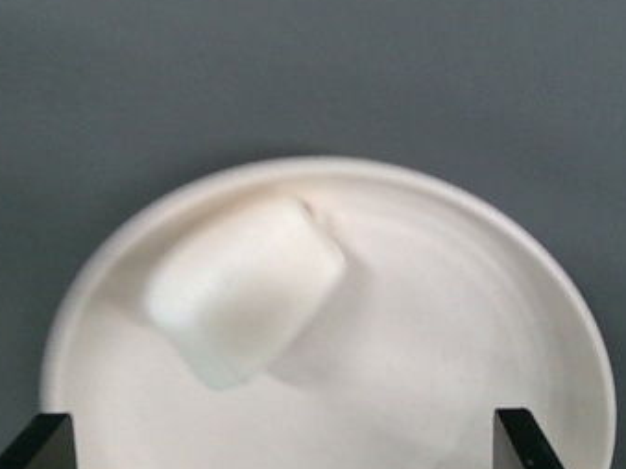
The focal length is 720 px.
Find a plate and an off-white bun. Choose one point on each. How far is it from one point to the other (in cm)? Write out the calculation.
Plate: at (401, 456), depth ≈ 27.0 cm
Off-white bun: at (244, 290), depth ≈ 24.8 cm
Gap in the image plane ≈ 8.7 cm
Depth gap = 27.0 − 24.8 = 2.2 cm
Distance = √(gap in the image plane² + depth gap²) = √(8.7² + 2.2²) = 9.0 cm
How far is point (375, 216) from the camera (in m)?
0.24
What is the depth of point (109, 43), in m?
0.24
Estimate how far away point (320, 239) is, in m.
0.24
